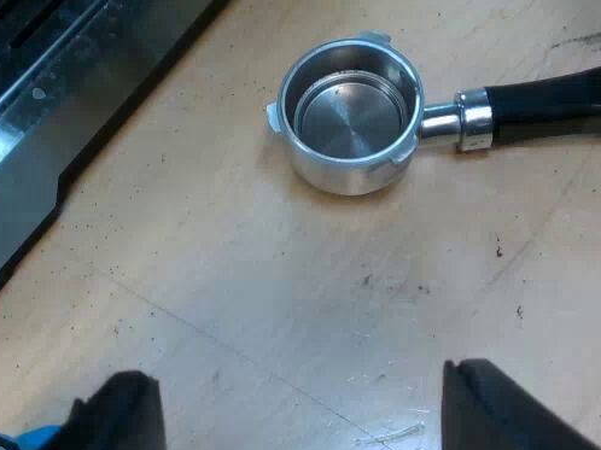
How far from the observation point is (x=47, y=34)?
0.966ft

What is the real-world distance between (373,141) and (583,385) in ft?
0.423

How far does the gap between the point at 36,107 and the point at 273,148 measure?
0.104 metres

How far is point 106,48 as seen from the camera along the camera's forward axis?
0.982ft

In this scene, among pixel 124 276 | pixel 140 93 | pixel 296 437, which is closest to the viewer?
pixel 296 437

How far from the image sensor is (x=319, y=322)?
0.300 meters

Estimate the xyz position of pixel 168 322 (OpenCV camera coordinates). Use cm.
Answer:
(-5.5, 4.0, 30.0)

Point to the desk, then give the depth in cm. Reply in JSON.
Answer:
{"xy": [249, 314], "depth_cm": 30.1}

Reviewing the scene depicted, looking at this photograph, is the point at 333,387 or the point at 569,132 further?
the point at 569,132

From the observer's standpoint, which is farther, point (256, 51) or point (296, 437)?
point (256, 51)

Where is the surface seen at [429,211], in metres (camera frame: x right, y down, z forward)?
(0.056, -0.006, 0.322)

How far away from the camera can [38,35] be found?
294 mm

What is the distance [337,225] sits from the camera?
319mm

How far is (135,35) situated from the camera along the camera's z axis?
1.012ft

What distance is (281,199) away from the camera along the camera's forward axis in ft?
1.066

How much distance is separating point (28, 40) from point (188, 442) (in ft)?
0.559

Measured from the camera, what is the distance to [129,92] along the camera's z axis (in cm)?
31.9

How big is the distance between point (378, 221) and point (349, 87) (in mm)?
59
